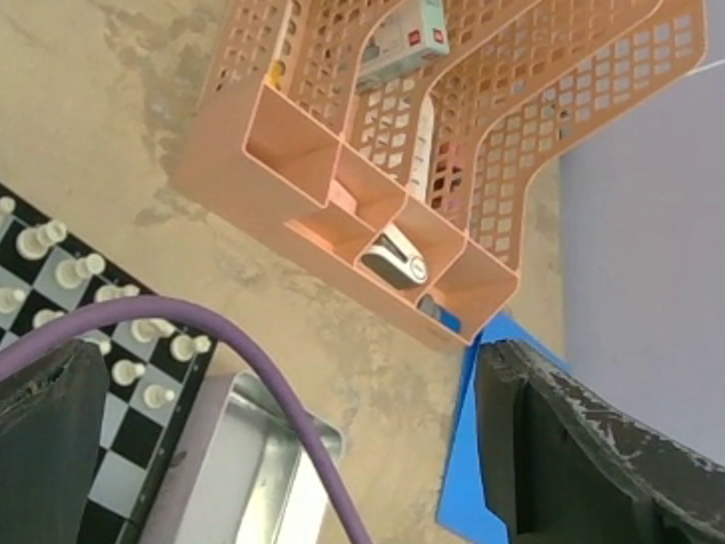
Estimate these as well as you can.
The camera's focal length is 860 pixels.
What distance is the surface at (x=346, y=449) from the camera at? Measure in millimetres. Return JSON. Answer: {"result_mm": 724}
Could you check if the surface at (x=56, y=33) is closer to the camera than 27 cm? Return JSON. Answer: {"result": false}
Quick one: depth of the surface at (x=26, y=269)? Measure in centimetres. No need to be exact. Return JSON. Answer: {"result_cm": 53}
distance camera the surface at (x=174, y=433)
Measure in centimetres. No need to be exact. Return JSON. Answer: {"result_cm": 59}
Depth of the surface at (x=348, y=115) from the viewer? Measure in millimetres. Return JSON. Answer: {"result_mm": 774}
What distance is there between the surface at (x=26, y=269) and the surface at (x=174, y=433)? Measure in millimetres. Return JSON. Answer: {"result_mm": 149}
